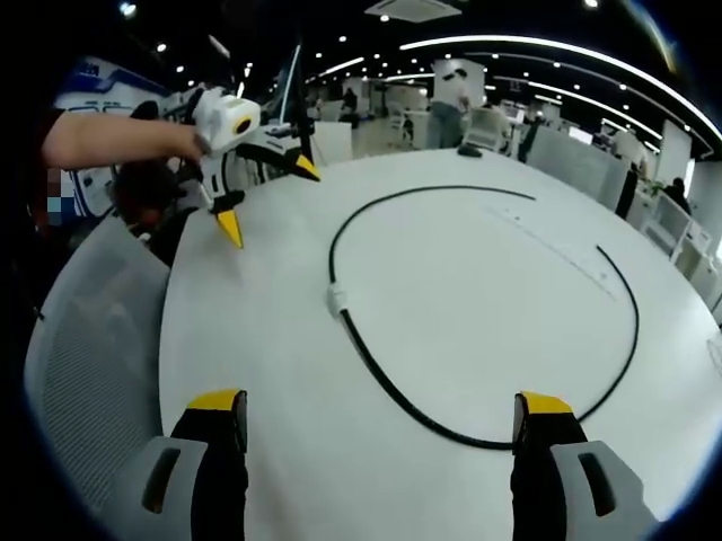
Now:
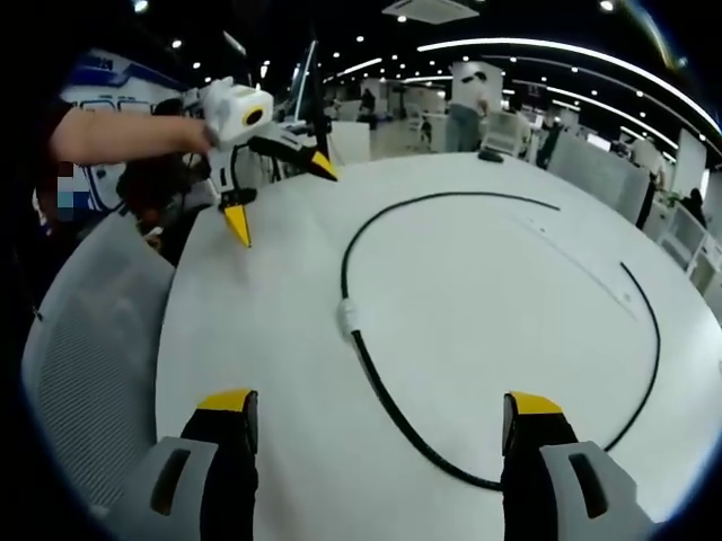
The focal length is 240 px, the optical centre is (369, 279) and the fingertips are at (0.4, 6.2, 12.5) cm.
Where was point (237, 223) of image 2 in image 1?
[229, 227]
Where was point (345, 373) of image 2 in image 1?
[337, 352]
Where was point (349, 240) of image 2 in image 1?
[334, 234]
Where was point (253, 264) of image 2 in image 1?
[245, 263]
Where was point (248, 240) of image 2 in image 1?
[240, 242]
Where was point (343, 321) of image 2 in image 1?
[332, 302]
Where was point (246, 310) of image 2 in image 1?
[239, 308]
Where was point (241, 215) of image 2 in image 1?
[233, 219]
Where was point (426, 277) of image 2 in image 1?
[408, 263]
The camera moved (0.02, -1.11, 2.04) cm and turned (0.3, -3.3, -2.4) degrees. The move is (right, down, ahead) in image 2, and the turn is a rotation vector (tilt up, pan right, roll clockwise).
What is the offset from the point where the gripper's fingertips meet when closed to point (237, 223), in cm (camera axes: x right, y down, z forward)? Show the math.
Match in image 1: (229, 227)
Lens distortion: too large to triangulate
Depth by eye: about 21.8 cm
Right of the camera: about -13.8 cm
Down from the camera: about -5.8 cm
From the fingertips = (right, down, depth) - fingertips = (-13.8, -5.8, 21.8) - (0.4, 6.2, 12.5) = (-14.2, -12.0, 9.3) cm
Between the fingers? no
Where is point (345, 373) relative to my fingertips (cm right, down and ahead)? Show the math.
Match in image 1: (337, 352)
Lens distortion: too large to triangulate
Depth by eye: about 18.2 cm
Right of the camera: about -1.9 cm
Down from the camera: about 7.6 cm
From the fingertips = (right, down, depth) - fingertips = (-1.9, 7.6, 18.2) - (0.4, 6.2, 12.5) = (-2.3, 1.4, 5.7) cm
Between the fingers? no
